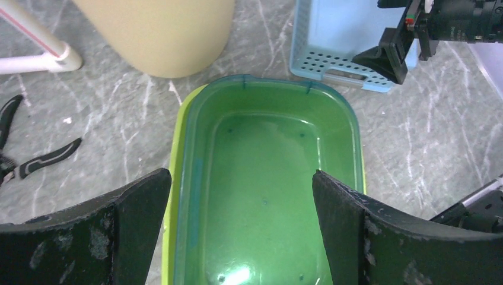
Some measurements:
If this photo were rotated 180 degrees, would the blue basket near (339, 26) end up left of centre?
yes
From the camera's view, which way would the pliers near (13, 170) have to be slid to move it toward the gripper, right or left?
right
